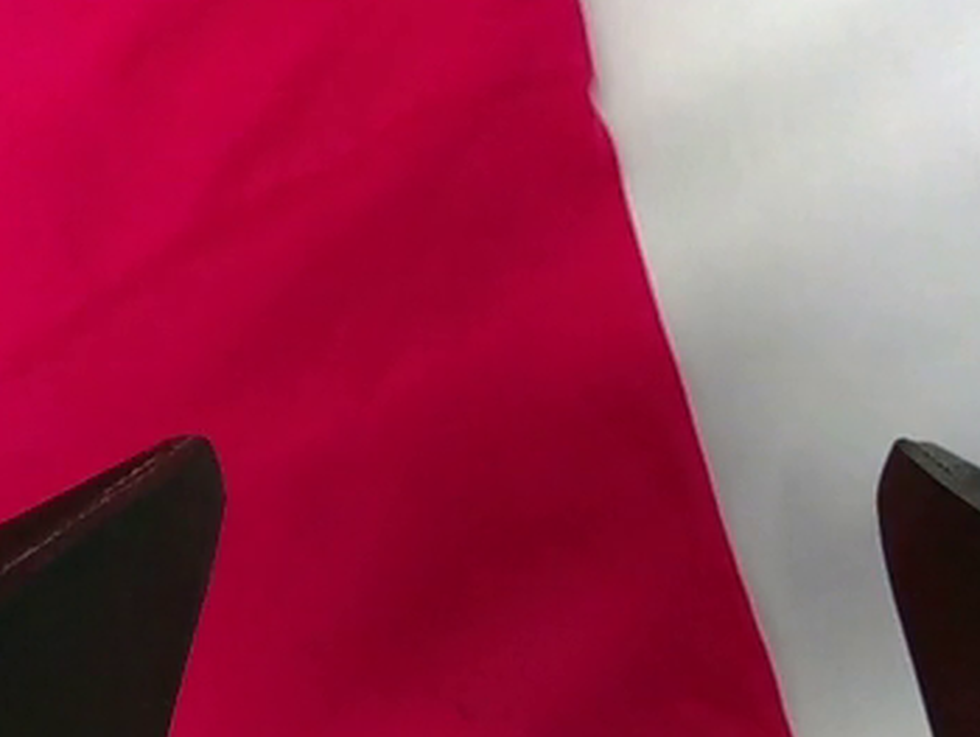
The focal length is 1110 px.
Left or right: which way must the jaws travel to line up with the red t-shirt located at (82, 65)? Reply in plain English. Looks like left.
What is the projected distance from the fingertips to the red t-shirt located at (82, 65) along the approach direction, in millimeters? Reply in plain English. Estimated 94 millimeters.
